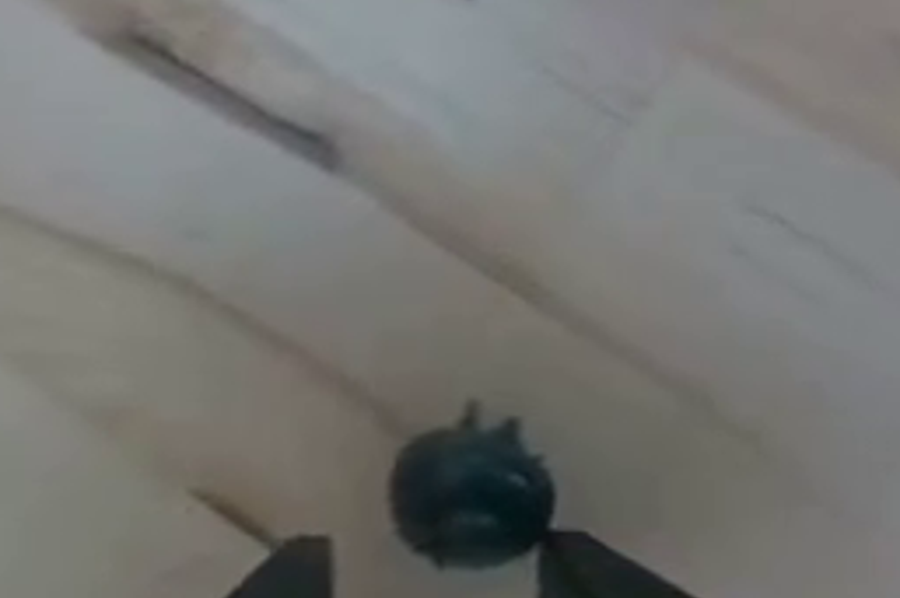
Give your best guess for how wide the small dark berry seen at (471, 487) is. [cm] ~1.6cm
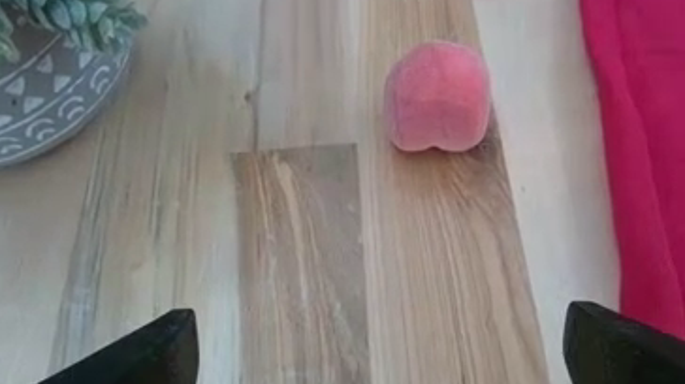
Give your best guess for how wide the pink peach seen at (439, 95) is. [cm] ~3.0cm
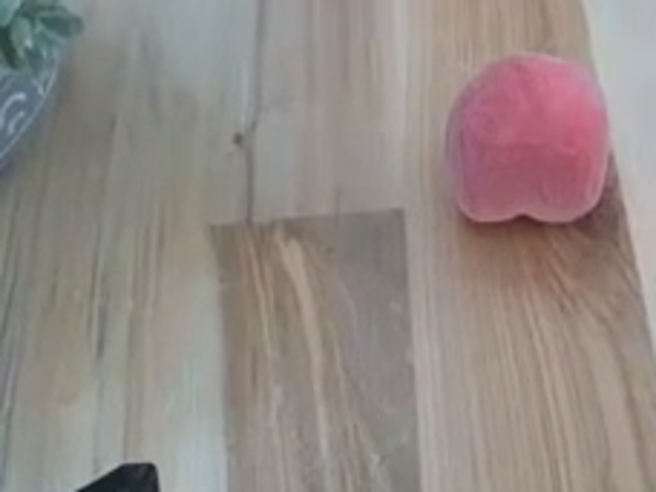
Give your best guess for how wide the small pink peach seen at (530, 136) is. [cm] ~3.0cm
